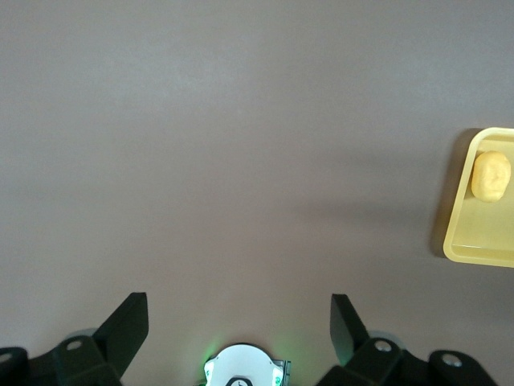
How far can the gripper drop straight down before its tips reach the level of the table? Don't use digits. Four hundred sixty-two millimetres.
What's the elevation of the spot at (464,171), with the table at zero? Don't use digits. Sixteen millimetres.
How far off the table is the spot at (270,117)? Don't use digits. Zero millimetres.
